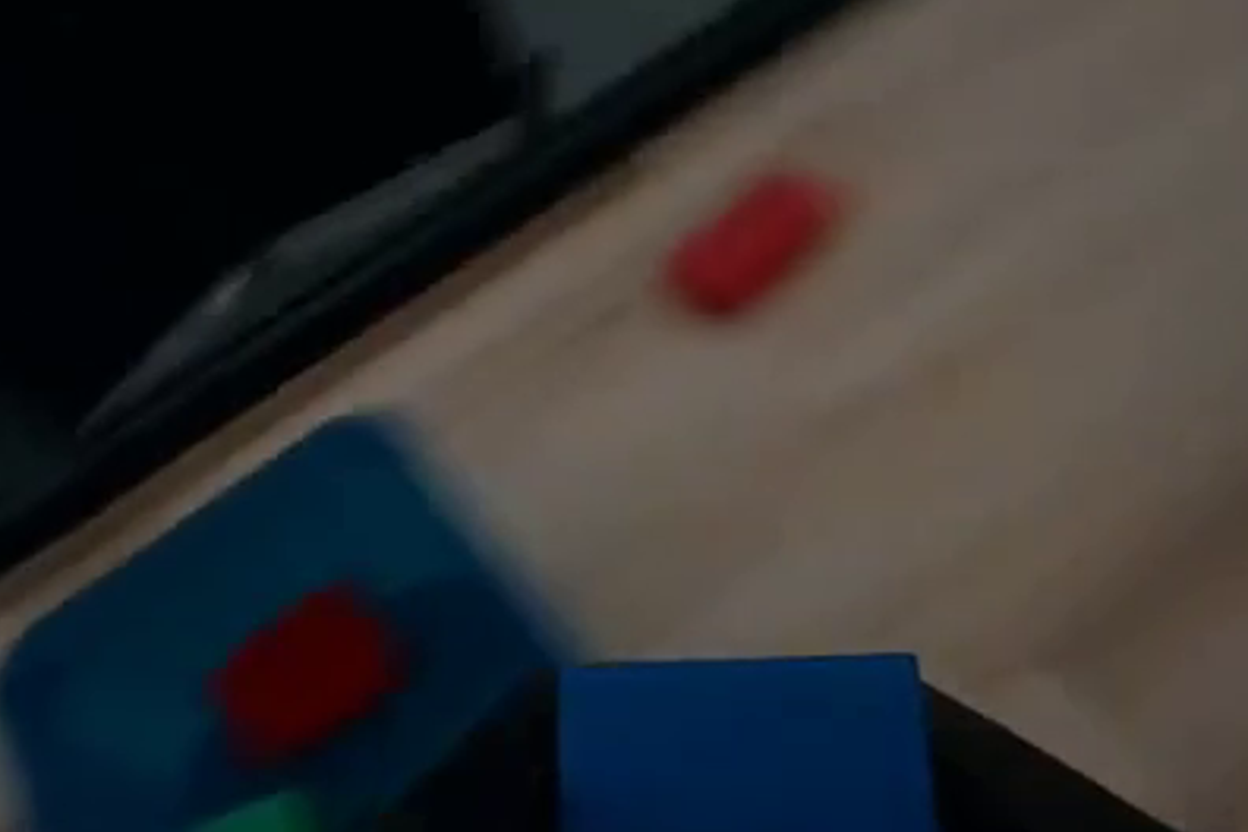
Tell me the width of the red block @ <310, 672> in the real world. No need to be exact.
4 centimeters

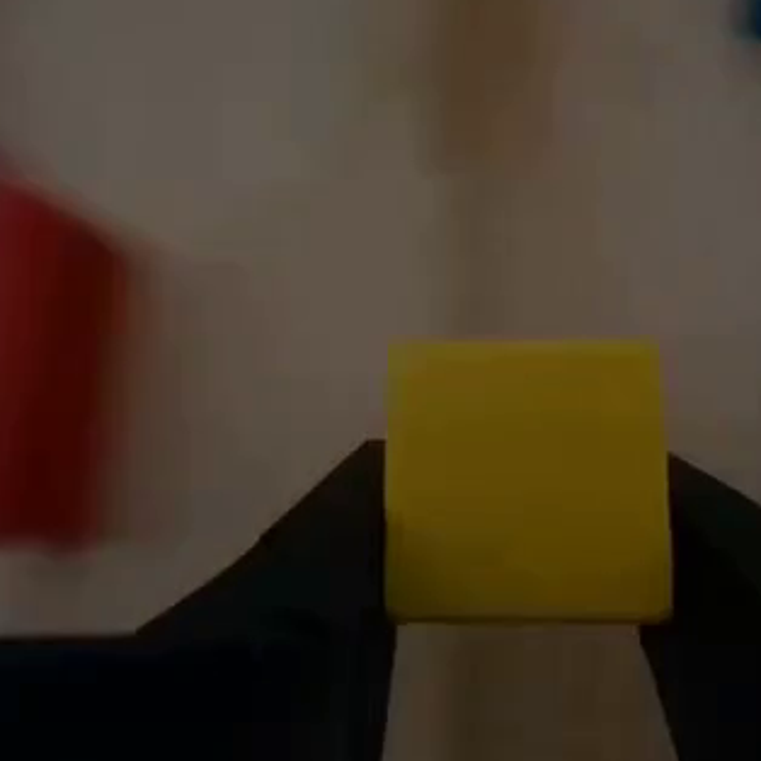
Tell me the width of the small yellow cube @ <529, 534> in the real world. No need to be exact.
3 centimeters

